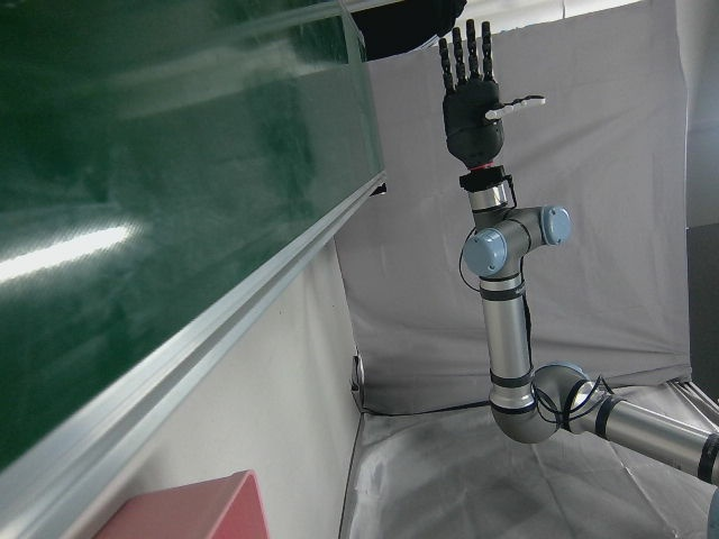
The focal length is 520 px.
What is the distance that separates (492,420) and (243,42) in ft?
4.290

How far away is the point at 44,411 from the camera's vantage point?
98mm

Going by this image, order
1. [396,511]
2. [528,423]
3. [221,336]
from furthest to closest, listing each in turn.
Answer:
[396,511], [528,423], [221,336]

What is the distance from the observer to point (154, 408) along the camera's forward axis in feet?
0.440

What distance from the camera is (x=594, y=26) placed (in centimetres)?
124.0

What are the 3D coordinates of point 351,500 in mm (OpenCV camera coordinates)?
(-21, 498, 1116)

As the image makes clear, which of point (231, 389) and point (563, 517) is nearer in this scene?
point (231, 389)

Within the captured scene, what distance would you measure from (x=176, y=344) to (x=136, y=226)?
36 millimetres

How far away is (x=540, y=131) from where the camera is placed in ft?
4.315

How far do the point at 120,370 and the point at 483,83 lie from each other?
984mm

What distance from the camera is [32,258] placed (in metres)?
0.100

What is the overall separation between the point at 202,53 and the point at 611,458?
1259 mm

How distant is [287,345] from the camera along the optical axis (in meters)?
0.893

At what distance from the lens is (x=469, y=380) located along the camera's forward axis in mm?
1488

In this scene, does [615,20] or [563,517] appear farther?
[615,20]

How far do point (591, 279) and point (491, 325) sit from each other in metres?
0.565

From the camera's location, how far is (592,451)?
3.943 ft

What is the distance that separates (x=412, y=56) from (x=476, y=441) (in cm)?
98.5

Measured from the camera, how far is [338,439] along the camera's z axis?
1147 mm

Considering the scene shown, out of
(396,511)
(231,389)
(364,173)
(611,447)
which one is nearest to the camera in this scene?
(231,389)

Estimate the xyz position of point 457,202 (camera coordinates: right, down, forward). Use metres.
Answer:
(0.256, -0.175, 1.373)

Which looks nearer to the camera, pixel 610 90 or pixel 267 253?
pixel 267 253

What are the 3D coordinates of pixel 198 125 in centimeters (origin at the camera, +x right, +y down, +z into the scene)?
(-5.9, -5.2, 18.7)
